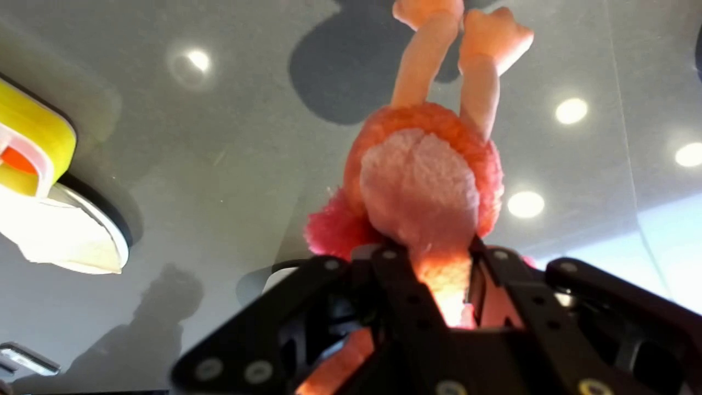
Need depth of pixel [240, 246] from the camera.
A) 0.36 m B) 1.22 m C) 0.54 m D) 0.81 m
C
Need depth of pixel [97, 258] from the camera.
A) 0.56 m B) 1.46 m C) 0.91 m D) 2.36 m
A
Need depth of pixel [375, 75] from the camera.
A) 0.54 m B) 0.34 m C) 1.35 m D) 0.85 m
B
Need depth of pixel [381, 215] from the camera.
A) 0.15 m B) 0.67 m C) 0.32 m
A
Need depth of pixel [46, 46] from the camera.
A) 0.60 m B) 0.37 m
B
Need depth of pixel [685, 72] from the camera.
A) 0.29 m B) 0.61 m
A
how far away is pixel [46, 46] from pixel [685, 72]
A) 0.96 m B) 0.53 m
B
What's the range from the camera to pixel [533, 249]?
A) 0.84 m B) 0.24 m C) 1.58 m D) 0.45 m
D
